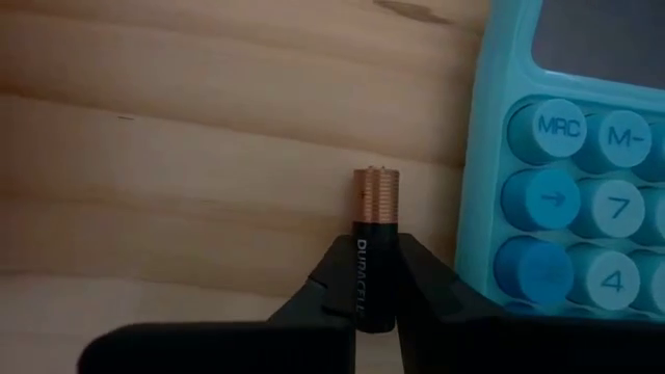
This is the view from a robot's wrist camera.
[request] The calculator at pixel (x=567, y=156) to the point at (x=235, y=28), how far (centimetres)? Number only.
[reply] 10.0
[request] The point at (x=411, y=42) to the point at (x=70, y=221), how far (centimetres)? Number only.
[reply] 11.7
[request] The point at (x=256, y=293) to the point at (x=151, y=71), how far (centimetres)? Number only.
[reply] 7.3
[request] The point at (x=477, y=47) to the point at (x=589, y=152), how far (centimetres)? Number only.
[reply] 4.8
